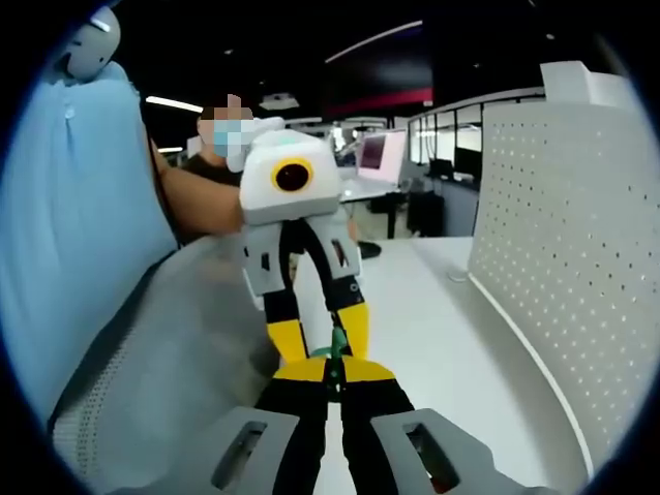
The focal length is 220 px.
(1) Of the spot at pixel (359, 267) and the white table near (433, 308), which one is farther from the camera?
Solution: the white table near (433, 308)
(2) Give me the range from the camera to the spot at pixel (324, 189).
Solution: 0.157 metres
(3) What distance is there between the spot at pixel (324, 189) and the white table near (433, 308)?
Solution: 0.307 metres
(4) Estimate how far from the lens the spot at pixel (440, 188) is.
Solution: 2.361 metres
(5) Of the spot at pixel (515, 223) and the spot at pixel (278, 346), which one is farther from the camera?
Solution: the spot at pixel (515, 223)
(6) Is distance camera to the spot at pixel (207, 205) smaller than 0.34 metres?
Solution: yes
